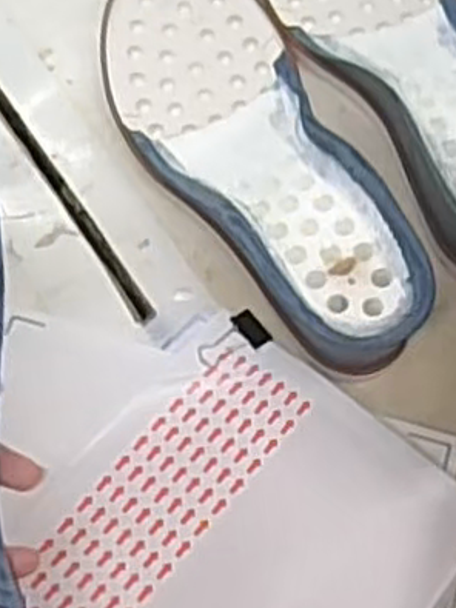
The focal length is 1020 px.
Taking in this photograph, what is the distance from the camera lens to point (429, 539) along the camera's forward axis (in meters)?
0.407

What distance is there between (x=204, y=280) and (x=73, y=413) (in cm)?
8.7

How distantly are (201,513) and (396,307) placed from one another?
114 mm

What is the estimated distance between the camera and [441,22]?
1.682ft

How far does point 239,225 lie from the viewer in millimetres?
436

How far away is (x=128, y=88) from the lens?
19.67 inches

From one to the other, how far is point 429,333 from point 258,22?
0.182 metres

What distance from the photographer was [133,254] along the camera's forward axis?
47.8cm

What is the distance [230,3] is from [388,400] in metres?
0.219

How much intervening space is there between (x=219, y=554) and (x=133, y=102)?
222 millimetres

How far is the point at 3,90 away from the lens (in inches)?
20.30

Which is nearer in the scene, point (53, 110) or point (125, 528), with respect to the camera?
point (125, 528)

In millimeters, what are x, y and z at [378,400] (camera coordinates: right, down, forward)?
(66, 42, 445)

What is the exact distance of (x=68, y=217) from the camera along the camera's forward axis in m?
0.482

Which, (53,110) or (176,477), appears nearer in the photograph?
(176,477)

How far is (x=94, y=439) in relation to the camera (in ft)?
1.394

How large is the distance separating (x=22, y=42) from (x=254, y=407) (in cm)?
23.3

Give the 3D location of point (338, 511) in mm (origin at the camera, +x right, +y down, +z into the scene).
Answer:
(44, 84, 411)

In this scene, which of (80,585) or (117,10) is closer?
(80,585)

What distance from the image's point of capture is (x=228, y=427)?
0.427m

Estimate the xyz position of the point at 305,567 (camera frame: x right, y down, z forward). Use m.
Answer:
(0.031, 0.103, 0.399)
